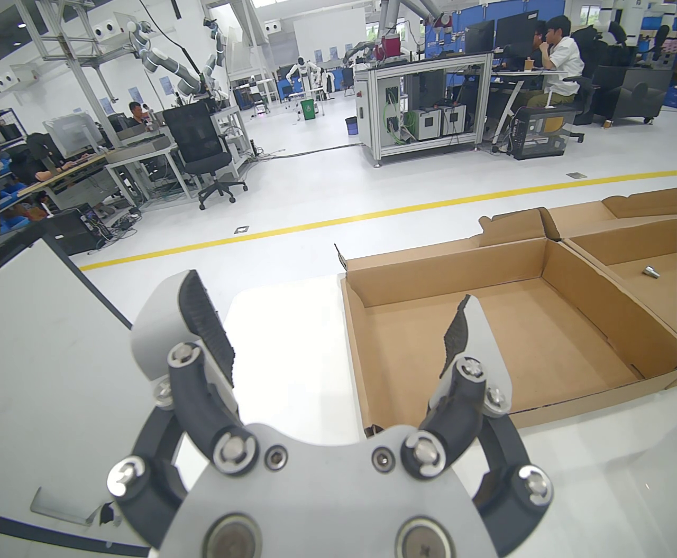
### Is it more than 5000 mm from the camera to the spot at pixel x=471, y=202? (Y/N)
N

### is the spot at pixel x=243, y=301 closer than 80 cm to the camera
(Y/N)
Y

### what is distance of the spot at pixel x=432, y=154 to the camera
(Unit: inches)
118.9 in from the camera.

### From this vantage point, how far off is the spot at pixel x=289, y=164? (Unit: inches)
147.5 in from the camera.

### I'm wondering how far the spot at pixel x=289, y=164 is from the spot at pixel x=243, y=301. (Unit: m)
Somewhere around 3.759 m.

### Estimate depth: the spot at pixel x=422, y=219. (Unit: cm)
About 197.0 cm.

